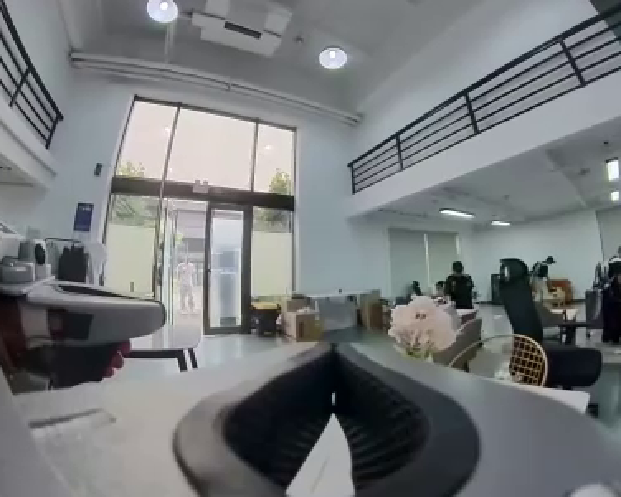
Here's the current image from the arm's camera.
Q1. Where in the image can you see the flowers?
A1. (x=426, y=324)

